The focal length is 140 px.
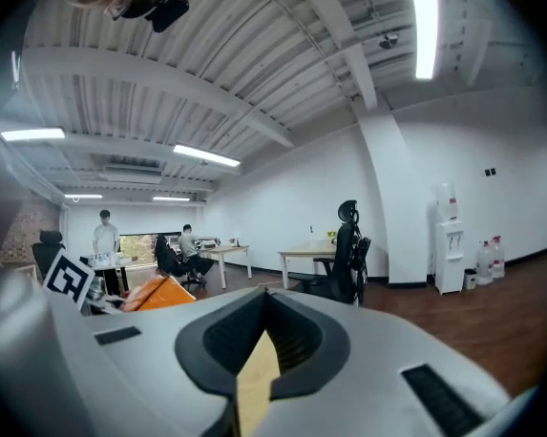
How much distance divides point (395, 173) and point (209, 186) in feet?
16.262

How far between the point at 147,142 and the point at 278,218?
10.118 ft

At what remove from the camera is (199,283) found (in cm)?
262.3

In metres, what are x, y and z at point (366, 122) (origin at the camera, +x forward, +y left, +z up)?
(1.691, -1.349, 1.374)

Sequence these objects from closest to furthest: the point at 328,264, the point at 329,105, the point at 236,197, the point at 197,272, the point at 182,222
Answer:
the point at 328,264, the point at 329,105, the point at 197,272, the point at 236,197, the point at 182,222

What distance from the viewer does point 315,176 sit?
251.2cm

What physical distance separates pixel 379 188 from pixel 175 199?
5.530 metres

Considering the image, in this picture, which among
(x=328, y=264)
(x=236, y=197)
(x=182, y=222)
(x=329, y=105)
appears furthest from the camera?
(x=182, y=222)

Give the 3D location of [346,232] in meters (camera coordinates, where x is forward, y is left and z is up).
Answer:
(1.037, -0.546, -0.103)

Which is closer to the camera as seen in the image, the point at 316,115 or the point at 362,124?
the point at 362,124

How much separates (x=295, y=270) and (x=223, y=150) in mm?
3066

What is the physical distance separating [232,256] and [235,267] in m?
0.386

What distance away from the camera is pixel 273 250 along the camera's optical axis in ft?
10.664

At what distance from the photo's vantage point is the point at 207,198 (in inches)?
201.84

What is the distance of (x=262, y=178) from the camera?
335.1 centimetres

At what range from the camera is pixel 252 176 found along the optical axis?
11.654 feet

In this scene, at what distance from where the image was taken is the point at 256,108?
1600 mm

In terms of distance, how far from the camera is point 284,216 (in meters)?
3.011

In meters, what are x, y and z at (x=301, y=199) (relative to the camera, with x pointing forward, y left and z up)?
(2.741, -0.529, 0.354)

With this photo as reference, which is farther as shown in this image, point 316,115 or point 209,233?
point 209,233

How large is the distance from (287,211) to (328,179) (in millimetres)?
1013

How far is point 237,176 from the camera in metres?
3.945
